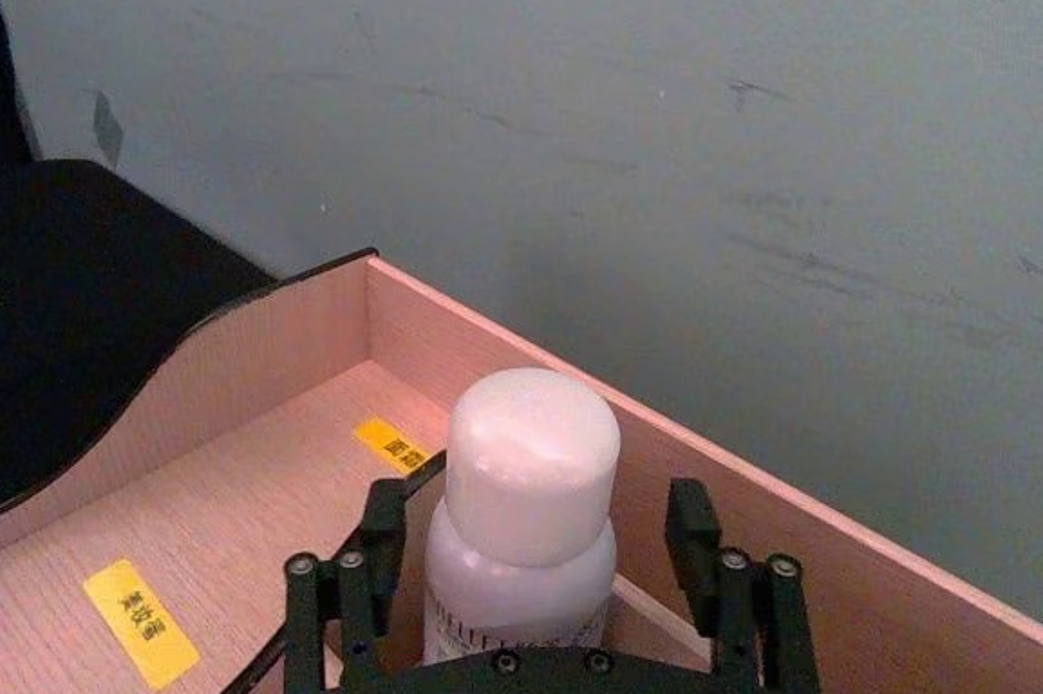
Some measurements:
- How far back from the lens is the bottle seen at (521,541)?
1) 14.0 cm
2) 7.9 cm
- 1) 14.0 cm
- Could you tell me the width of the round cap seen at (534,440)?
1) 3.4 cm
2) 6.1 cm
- 1) 3.4 cm
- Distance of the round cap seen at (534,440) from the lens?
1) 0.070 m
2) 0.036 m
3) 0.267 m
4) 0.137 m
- 4) 0.137 m
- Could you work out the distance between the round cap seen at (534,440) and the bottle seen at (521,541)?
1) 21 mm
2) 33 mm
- 1) 21 mm
